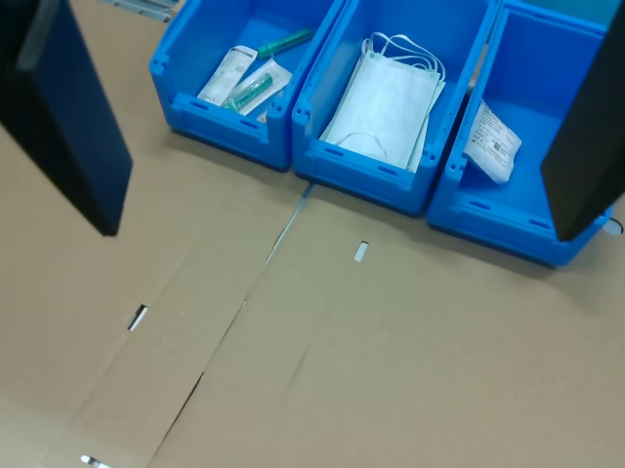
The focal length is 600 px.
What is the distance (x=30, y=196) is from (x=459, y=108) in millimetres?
442

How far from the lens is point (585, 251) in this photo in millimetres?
649

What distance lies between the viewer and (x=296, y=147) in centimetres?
62.5

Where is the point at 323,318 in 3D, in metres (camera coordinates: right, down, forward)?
(0.008, 0.081, 0.571)

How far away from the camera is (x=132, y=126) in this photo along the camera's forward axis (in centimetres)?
70.0

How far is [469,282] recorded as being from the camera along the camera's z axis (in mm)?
612

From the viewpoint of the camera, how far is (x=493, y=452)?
509 millimetres

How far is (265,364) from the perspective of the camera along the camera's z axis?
1.761ft

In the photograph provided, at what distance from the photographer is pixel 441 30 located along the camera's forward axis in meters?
0.710

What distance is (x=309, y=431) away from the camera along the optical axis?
0.504m

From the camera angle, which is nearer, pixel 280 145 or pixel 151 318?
pixel 151 318

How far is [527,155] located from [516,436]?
32.8 centimetres

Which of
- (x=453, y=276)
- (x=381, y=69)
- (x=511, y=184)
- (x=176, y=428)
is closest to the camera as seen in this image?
(x=176, y=428)

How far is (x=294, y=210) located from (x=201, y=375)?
0.207m

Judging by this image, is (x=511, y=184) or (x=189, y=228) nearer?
(x=189, y=228)

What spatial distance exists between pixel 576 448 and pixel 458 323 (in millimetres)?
143

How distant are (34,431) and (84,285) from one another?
138 millimetres

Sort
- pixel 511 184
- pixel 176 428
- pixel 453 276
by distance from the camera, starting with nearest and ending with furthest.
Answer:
pixel 176 428 → pixel 453 276 → pixel 511 184

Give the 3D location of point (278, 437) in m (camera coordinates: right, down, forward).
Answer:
(-0.030, 0.169, 0.499)

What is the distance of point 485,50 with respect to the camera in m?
0.631

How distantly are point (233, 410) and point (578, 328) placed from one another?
0.339 m

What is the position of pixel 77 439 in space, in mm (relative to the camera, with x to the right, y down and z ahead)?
(-188, 164, 483)

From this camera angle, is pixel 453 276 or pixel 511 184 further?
pixel 511 184
